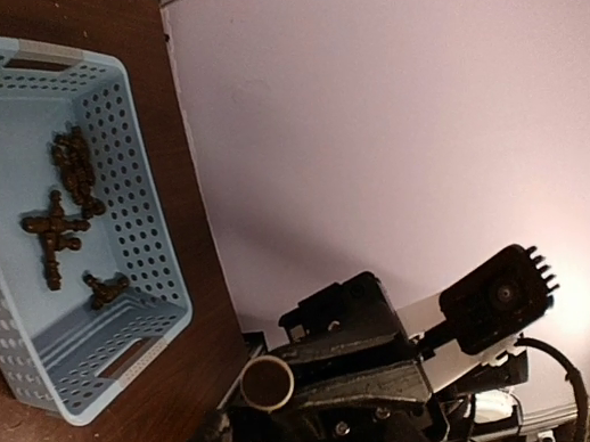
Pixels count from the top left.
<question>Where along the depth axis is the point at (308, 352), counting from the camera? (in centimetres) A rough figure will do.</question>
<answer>13 cm</answer>
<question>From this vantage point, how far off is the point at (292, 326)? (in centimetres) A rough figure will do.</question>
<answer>22 cm</answer>
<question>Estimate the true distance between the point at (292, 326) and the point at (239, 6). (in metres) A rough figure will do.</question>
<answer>0.64 m</answer>
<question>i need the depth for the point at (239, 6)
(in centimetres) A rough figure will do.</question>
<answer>64 cm</answer>
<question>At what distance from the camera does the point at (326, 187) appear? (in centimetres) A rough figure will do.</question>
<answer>67 cm</answer>
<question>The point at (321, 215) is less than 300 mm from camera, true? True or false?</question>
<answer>false</answer>
